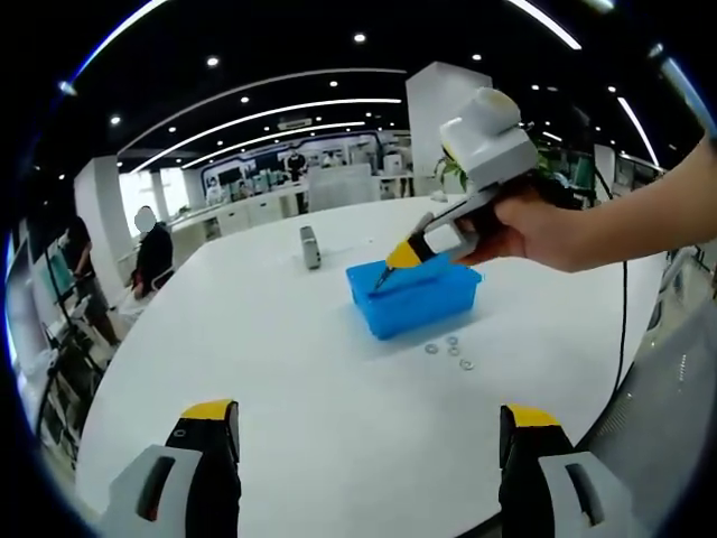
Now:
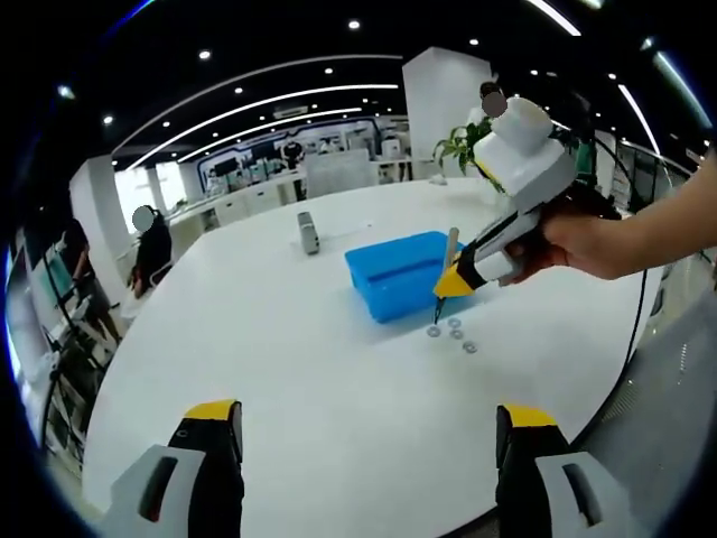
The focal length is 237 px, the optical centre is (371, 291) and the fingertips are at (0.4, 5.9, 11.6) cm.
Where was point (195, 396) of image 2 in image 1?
[192, 398]
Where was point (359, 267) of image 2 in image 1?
[359, 283]
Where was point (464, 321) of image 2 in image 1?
[461, 338]
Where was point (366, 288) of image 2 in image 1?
[367, 305]
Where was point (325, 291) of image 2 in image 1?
[325, 306]
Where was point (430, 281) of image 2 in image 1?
[429, 299]
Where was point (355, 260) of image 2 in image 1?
[356, 276]
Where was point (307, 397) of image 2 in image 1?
[306, 407]
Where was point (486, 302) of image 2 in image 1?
[483, 319]
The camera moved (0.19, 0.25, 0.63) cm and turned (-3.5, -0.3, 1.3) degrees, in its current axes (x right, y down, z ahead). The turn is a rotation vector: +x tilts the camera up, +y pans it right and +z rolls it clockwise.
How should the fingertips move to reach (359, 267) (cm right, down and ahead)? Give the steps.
Same point in image 1: (359, 283)
Lens distortion: small
Without the rotation = (359, 283) rotated by (3.5, 0.3, -1.3) degrees = (360, 269)
Shift in y = 269 - 267 = 2 px, too small to triangulate
Depth ~ 36.1 cm
Right of the camera ~ -2.0 cm
Down from the camera ~ -3.6 cm
From the fingertips = (right, down, depth) - fingertips = (-2.0, -3.6, 36.1) - (0.4, 5.9, 11.6) = (-2.4, -9.5, 24.5) cm
Between the fingers? no
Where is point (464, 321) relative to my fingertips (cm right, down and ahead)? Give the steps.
Same point in image 1: (461, 338)
Lens distortion: small
Without the rotation = (461, 338) rotated by (3.5, 0.3, -1.3) degrees = (462, 321)
Shift in x = 462 - 464 = -2 px, too small to triangulate
Depth ~ 27.7 cm
Right of the camera ~ 11.4 cm
Down from the camera ~ 3.7 cm
From the fingertips = (right, down, depth) - fingertips = (11.4, 3.7, 27.7) - (0.4, 5.9, 11.6) = (11.0, -2.2, 16.1) cm
Between the fingers? no
